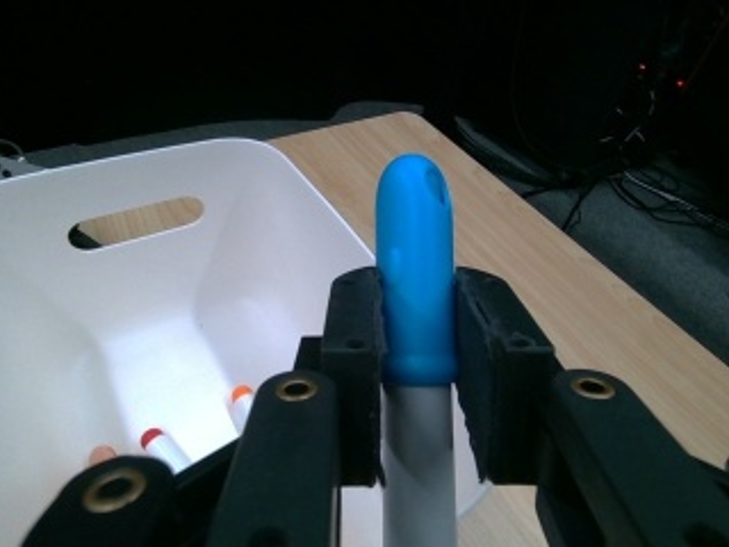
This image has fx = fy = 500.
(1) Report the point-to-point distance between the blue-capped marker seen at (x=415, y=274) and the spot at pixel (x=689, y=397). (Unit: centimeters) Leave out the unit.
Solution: 40.9
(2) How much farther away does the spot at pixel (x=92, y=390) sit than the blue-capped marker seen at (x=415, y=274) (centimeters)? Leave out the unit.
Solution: 23.0
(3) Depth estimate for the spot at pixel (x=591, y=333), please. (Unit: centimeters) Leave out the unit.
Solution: 43.8
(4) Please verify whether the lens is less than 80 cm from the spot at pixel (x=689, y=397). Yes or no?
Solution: Yes
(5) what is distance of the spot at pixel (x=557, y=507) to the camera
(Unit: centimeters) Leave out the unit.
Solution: 7.0
